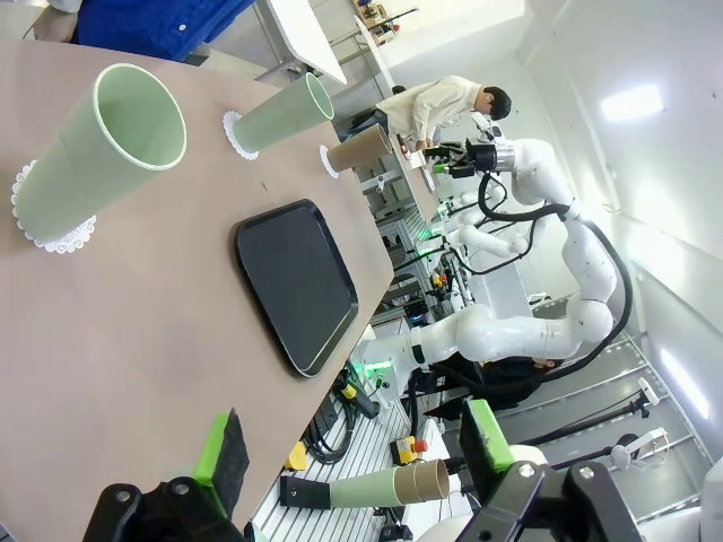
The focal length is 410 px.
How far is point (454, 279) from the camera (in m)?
2.951
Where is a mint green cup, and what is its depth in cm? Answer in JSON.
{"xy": [133, 138], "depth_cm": 27.1}
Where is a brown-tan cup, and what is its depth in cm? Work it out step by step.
Location: (367, 146)
Edges: (331, 164), (386, 136)
Apparent size = sqrt((386 - 331)^2 + (164 - 136)^2) = 62 px
True size ≈ 16.0 cm
Depth = focal length * true size / apparent size = 410 * 16.0 / 62 = 105.8 cm
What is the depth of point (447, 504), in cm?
124.4
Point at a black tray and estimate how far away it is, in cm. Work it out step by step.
Location: (295, 271)
Edges: (267, 212), (331, 349)
Apparent size = sqrt((331 - 267)^2 + (349 - 212)^2) = 151 px
True size ≈ 25.9 cm
Depth = focal length * true size / apparent size = 410 * 25.9 / 151 = 70.3 cm
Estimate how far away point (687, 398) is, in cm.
280.3
